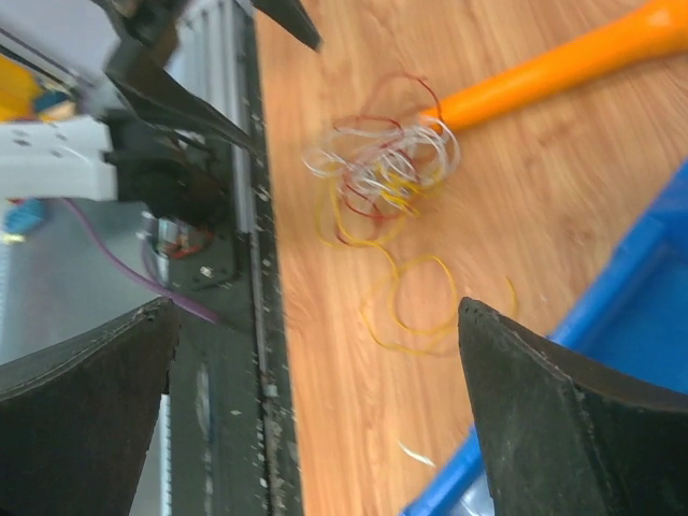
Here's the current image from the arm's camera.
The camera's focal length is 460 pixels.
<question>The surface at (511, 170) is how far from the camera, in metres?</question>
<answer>The camera is 0.398 m from the surface at (511, 170).</answer>
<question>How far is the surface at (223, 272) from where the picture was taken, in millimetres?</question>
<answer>Somewhere near 503 mm.</answer>
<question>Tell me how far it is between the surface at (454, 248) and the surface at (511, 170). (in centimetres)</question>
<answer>approx 8.2 cm</answer>
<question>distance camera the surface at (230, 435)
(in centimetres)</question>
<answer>I'd estimate 45.4 cm.</answer>
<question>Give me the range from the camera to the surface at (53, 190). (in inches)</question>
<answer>Around 15.7 in.</answer>
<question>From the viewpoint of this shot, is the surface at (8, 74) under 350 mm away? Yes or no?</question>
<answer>no</answer>
